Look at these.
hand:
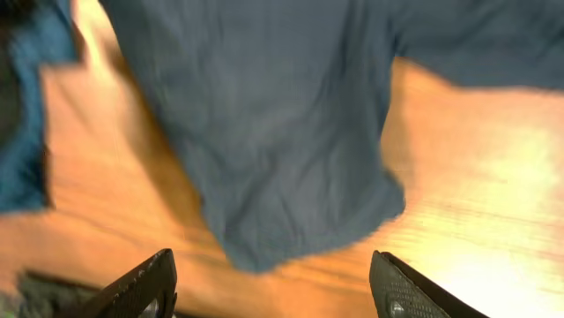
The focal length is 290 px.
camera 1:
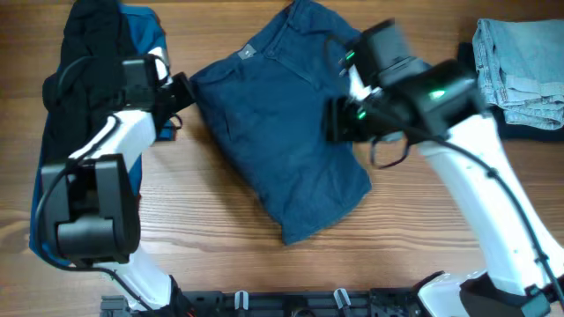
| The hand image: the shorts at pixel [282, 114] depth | 354 mm |
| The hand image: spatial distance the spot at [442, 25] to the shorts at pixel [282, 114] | 200 mm |
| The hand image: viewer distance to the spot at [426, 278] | 72 mm |
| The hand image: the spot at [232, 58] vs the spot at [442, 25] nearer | the spot at [442, 25] |
